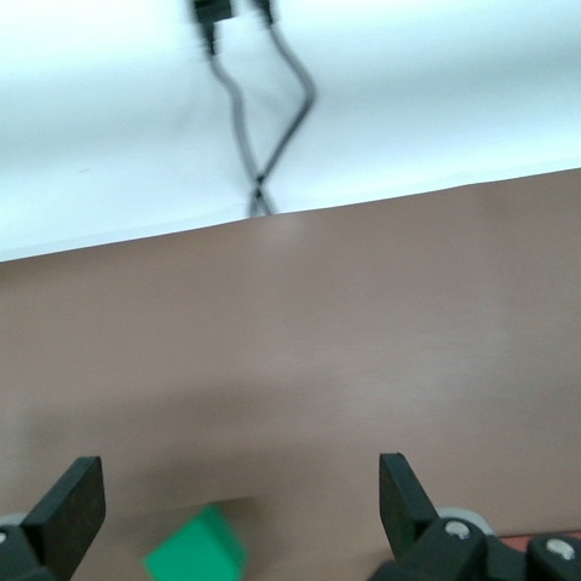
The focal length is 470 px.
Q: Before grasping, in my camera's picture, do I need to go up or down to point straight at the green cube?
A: Down
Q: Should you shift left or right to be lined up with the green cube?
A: Left
